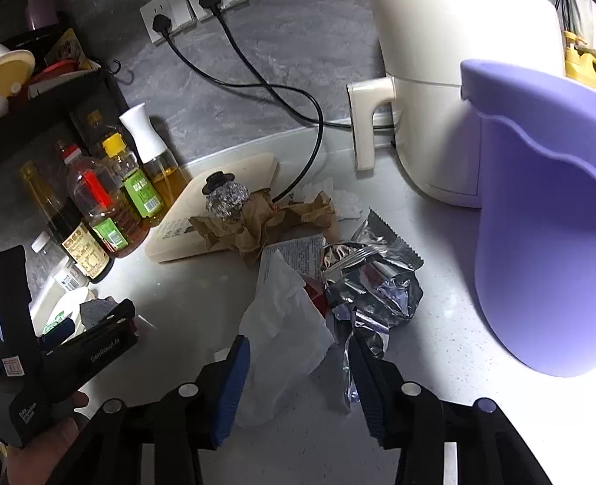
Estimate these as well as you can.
What's the depth of the spot at pixel <207, 484> in this frame?
11.9 cm
what's the real distance the spot at pixel <348, 60> to the spot at pixel <162, 164>
35.5 cm
Estimate the distance that separates the spot at pixel <360, 207> and the spot at pixel <370, 162>.
6.4 cm
Range to the spot at pixel <348, 60>?
34.2 cm
The spot at pixel <370, 162> — depth?
31.4 cm
